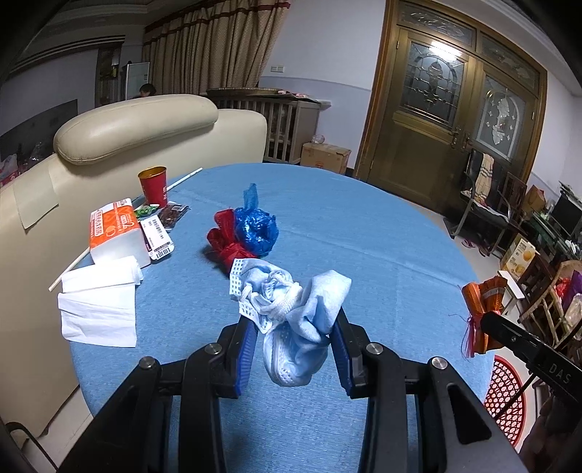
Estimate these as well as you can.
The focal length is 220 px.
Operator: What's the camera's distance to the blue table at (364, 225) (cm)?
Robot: 49.5 cm
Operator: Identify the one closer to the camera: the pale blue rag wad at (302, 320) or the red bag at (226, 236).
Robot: the pale blue rag wad
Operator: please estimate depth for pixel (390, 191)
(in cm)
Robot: 251.1 cm
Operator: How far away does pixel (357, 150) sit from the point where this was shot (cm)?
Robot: 237.7 cm
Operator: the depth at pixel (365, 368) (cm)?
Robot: 6.9 cm
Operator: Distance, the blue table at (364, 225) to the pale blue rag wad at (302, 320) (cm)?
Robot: 44.3 cm
